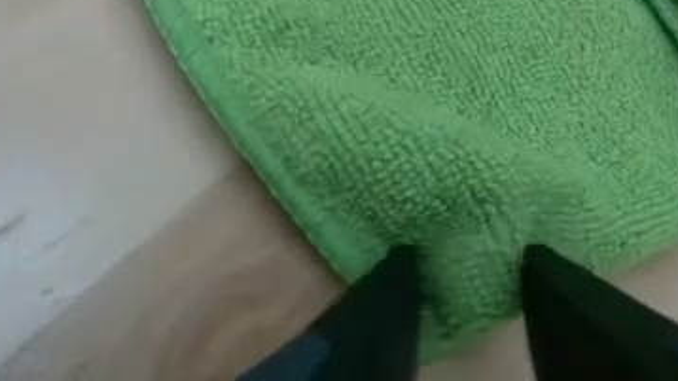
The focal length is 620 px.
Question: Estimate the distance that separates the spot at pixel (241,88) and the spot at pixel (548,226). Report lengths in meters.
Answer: around 0.062 metres

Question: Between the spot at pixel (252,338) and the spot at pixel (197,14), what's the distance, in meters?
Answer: around 0.055 metres

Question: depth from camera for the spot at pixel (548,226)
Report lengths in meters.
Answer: around 0.113 metres

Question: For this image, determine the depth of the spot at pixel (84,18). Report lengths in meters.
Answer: around 0.104 metres

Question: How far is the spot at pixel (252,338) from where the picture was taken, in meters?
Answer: around 0.095 metres

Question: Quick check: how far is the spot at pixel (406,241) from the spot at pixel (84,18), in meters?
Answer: around 0.065 metres

